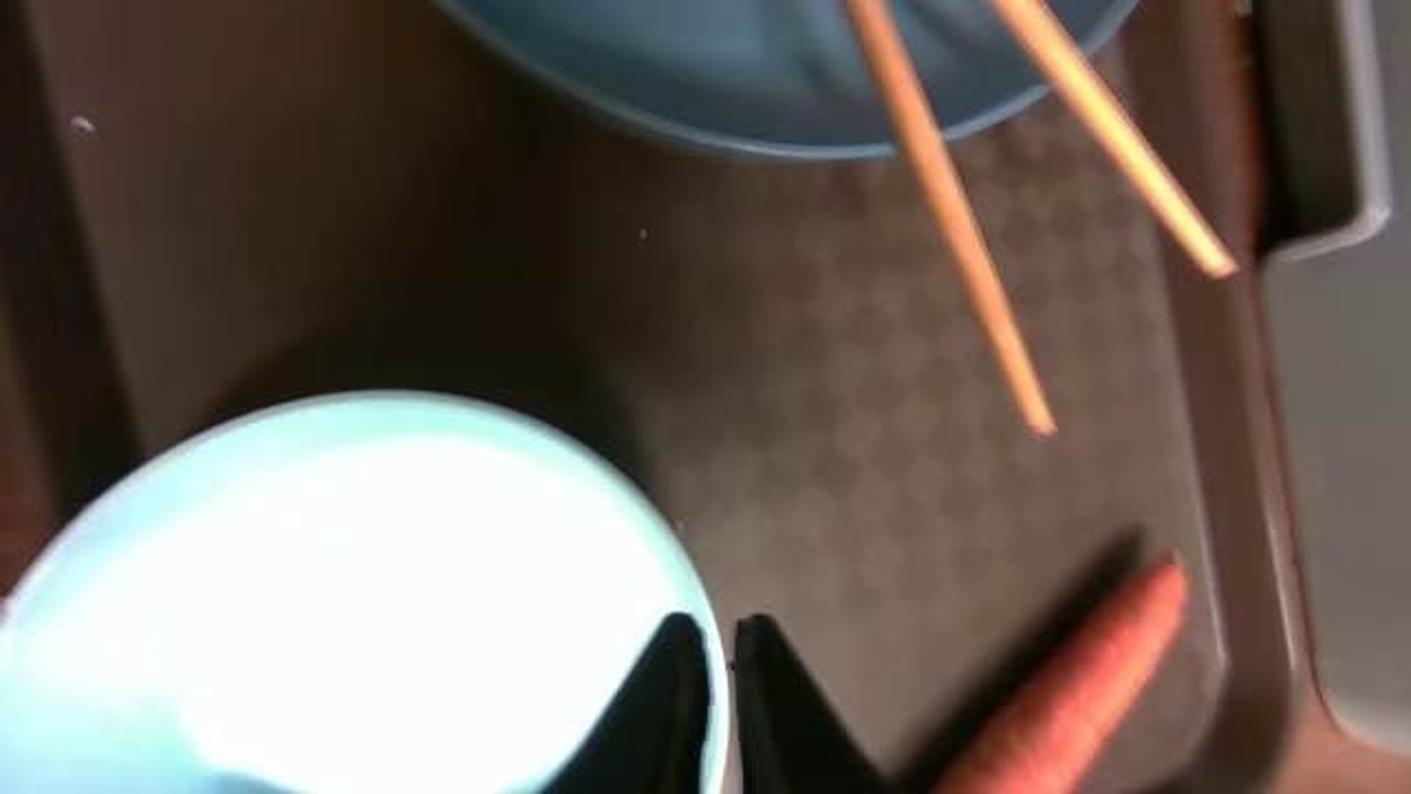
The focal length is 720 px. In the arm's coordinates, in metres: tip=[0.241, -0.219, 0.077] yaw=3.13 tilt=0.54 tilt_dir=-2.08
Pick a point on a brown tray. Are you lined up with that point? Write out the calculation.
Brown tray: at (369, 223)
Where the gripper would land: (614, 538)
Offset right in the picture ≈ -0.056 m
Offset up in the picture ≈ 0.073 m
Picture right, in the arm's axes = (cos(yaw), sin(yaw)) = (cos(3.13), sin(3.13)) = (-1.000, 0.012)
Picture up, in the arm's axes = (-sin(yaw), cos(yaw)) = (-0.012, -1.000)
Move = offset right × picture right + offset up × picture up = -0.056 × (-1.000, 0.012) + 0.073 × (-0.012, -1.000) = (0.055, -0.074) m
Target = tip + move = (0.241, -0.219) + (0.055, -0.074) = (0.296, -0.293) m
Distance to move = √(0.055² + (-0.074)²) = 0.092 m
Lined up (within 0.02 m)? 0.092 ≥ 0.02, so no
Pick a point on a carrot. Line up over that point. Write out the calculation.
Carrot: at (1030, 757)
Where the gripper would land: (614, 538)
Offset right in the picture ≈ 0.106 m
Offset up in the picture ≈ -0.058 m
Picture right, in the arm's axes = (cos(yaw), sin(yaw)) = (cos(3.13), sin(3.13)) = (-1.000, 0.012)
Picture up, in the arm's axes = (-sin(yaw), cos(yaw)) = (-0.012, -1.000)
Move = offset right × picture right + offset up × picture up = 0.106 × (-1.000, 0.012) + (-0.058) × (-0.012, -1.000) = (-0.105, 0.059) m
Target = tip + move = (0.241, -0.219) + (-0.105, 0.059) = (0.136, -0.160) m
Distance to move = √((-0.105)² + 0.059²) = 0.120 m
Lined up before moving (within 0.02 m)? 0.120 ≥ 0.02, so no
